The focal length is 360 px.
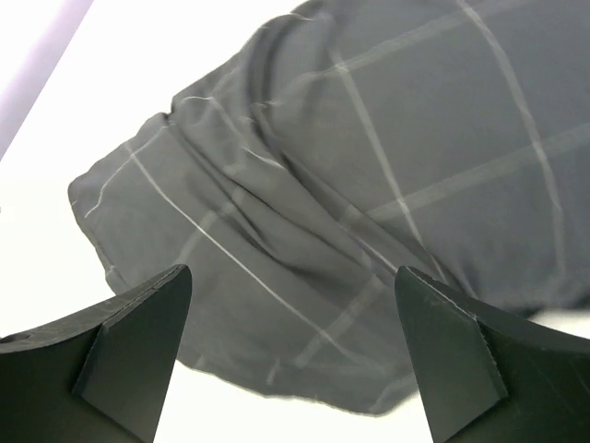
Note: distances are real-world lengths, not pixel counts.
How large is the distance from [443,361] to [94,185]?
12.00 inches

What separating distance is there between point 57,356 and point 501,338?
86 mm

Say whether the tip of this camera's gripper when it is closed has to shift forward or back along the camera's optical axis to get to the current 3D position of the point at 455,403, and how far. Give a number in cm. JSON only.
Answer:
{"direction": "back", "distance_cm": 5.7}

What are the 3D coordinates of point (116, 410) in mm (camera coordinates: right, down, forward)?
(-44, 46, 90)

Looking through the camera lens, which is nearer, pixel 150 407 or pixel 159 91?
pixel 150 407

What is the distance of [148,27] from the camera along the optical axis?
0.554m

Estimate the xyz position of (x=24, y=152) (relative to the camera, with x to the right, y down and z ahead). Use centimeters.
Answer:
(-43.1, -11.1, 57.4)

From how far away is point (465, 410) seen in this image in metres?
0.087

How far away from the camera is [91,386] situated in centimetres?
7.9

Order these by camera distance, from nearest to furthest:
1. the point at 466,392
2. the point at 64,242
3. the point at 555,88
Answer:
the point at 466,392, the point at 555,88, the point at 64,242

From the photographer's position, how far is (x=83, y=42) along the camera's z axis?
0.592 metres

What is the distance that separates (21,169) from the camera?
1.846 feet

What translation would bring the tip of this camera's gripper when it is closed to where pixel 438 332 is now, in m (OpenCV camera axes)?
(0.043, 0.012, -0.047)

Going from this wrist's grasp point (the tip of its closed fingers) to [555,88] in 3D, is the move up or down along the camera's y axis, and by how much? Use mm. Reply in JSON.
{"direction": "up", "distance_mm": 97}

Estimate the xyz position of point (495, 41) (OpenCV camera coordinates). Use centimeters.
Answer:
(12.3, -11.1, 22.2)

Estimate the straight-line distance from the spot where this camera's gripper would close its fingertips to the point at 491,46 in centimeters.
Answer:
19.2

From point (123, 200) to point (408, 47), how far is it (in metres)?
0.248

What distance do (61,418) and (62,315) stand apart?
487 millimetres

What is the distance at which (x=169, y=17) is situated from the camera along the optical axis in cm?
54.5

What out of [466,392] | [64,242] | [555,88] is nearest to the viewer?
[466,392]

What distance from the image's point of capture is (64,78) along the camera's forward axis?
58.5 centimetres

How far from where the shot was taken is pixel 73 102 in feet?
1.857

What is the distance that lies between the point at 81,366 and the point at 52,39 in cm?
75.6

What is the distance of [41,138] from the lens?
56.9 centimetres

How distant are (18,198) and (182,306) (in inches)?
21.52

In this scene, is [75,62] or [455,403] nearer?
[455,403]

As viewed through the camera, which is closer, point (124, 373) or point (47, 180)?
point (124, 373)
